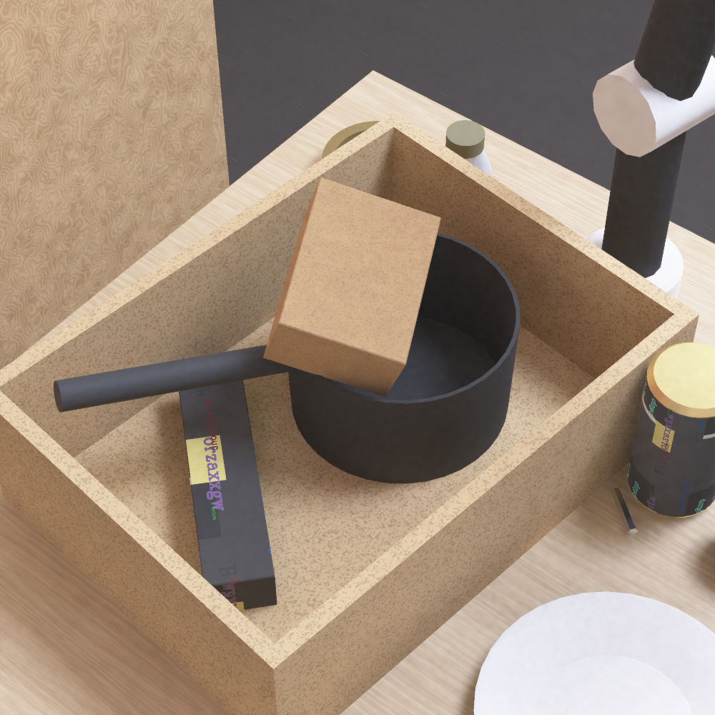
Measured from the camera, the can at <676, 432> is 1.101 m away.
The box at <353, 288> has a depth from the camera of 1.110 m.
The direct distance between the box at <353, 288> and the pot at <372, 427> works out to 0.103 m.
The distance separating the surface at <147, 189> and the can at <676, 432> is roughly 0.757 m.
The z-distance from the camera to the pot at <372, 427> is 1.145 m.
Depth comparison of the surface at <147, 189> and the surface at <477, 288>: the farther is the surface at <147, 189>.
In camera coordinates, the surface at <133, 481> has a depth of 1.195 m.
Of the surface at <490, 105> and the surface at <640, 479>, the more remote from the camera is the surface at <490, 105>.
